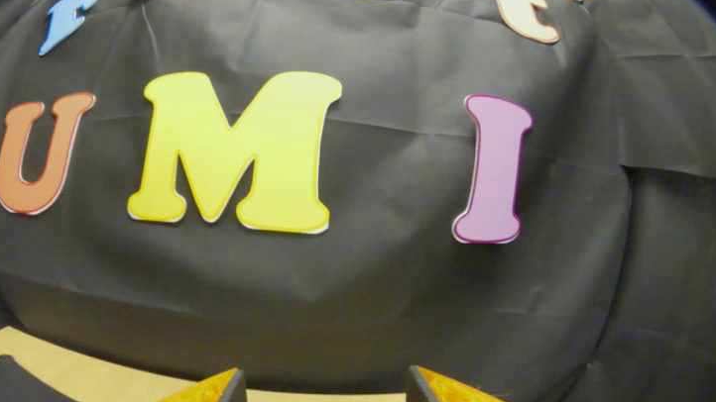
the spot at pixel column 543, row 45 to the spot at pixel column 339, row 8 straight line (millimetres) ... 529
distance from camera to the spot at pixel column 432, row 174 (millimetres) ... 560
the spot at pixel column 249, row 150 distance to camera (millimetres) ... 516
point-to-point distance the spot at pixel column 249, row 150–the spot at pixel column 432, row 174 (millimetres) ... 322
